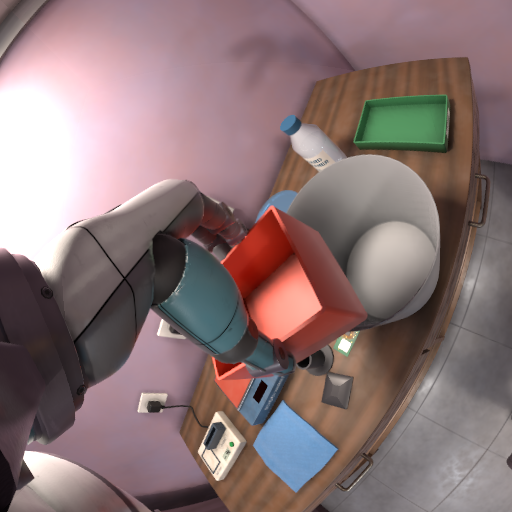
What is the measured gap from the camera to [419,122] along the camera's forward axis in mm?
371

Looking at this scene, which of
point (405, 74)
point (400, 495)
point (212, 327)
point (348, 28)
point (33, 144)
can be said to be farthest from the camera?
point (400, 495)

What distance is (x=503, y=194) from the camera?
0.708 metres

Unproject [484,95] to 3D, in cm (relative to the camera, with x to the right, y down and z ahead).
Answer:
(84.0, -59.0, 48.6)

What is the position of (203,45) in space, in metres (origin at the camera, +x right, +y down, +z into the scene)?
(-0.129, -0.518, 0.445)

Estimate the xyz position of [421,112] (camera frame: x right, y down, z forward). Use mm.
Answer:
(340, -295, 368)

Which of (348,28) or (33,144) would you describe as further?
(348,28)

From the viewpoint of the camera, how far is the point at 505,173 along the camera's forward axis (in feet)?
2.297

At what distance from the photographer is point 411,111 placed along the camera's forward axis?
1.270ft

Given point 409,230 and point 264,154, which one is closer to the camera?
point 409,230

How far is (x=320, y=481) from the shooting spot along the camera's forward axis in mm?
320

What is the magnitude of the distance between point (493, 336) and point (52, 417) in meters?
1.227

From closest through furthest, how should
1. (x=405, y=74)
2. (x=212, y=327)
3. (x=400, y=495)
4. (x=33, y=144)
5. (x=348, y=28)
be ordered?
(x=212, y=327) → (x=33, y=144) → (x=405, y=74) → (x=348, y=28) → (x=400, y=495)

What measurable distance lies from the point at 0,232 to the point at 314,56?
1.013m

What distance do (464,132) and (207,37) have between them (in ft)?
2.014

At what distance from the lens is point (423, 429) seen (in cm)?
72.7

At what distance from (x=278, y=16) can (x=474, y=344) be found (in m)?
1.416

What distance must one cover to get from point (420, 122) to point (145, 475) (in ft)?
4.744

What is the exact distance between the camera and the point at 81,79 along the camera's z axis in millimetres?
325

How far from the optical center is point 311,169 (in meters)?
0.577

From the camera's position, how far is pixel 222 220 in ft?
0.642

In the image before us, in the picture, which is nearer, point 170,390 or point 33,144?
point 33,144

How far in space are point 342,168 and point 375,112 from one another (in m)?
0.304
